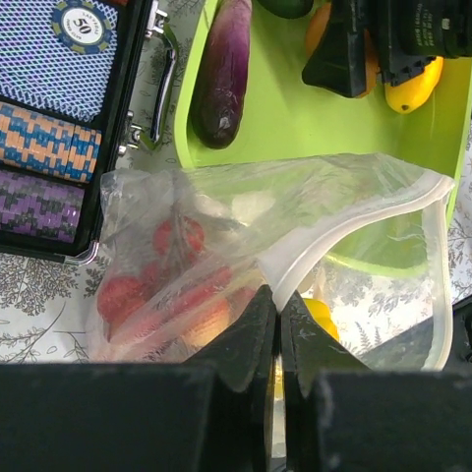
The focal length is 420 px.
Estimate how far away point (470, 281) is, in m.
0.542
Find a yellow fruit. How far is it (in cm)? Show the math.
Position in the image: (408, 95)
Opposite edges: (388, 104), (440, 76)
Span in pixels = sqrt((440 - 388)^2 + (104 - 76)^2) = 59 px
Actual span ≈ 6.1 cm
Depth = focal length * actual span / span in pixels = 420 * 6.1 / 59 = 43.4 cm
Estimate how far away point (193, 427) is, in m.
0.032
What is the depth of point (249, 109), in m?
0.397
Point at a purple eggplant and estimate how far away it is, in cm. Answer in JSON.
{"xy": [216, 105], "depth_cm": 34.0}
